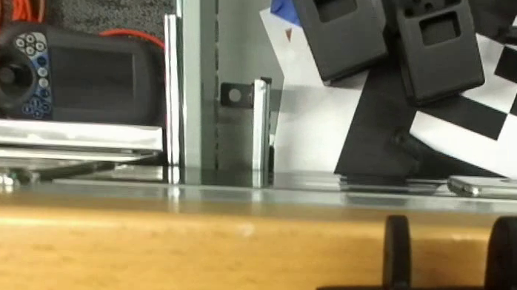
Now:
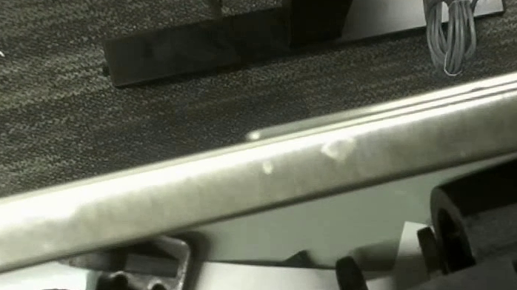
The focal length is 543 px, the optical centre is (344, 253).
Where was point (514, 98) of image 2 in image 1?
out of view
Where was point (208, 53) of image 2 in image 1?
out of view
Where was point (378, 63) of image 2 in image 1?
out of view
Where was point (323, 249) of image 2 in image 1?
out of view
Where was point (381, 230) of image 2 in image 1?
out of view
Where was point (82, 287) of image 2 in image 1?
out of view
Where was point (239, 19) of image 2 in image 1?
out of view
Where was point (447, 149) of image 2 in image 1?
out of view
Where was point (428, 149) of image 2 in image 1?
out of view
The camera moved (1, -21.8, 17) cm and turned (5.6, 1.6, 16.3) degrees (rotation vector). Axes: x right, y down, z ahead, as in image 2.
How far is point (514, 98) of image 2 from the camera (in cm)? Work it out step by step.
Match in image 1: out of view, so can't triangulate
Estimated depth ~ 14.2 cm
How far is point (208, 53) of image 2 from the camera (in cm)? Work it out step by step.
Match in image 1: out of view, so can't triangulate
Estimated depth ~ 82.0 cm
